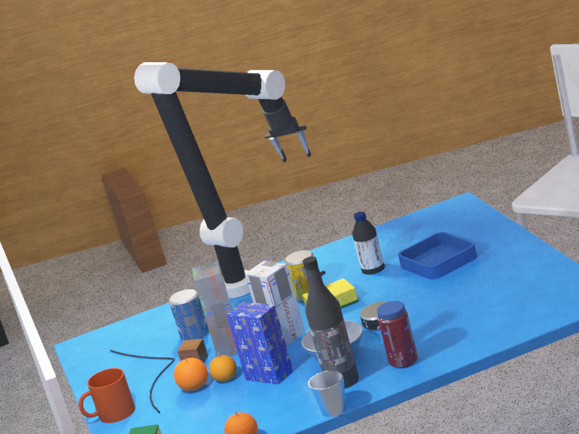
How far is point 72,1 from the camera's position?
612.9 cm

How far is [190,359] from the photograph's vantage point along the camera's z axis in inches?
130.43

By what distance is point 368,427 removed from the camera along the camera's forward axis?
4.533 meters

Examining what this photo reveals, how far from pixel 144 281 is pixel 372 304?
2731 millimetres

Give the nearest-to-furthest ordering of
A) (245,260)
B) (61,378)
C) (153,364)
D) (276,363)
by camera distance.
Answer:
(276,363) < (153,364) < (61,378) < (245,260)

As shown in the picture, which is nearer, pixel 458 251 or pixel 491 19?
pixel 458 251

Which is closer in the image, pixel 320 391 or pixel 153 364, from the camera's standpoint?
pixel 320 391

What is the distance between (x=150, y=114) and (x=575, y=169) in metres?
2.202

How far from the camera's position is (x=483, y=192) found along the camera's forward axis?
6.000 meters

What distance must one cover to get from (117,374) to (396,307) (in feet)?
2.189

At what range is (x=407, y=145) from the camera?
6501 mm

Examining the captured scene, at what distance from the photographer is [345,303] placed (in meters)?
3.522

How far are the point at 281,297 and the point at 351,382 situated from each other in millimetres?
322

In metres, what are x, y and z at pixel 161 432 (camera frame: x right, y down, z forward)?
(-0.281, 0.472, 3.179)

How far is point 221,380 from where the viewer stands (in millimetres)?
3309

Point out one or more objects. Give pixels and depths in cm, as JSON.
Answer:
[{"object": "mug", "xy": [108, 396], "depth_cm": 325.7}]

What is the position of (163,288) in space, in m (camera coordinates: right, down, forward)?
(-0.511, 0.290, 5.921)

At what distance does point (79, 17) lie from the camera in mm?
6157
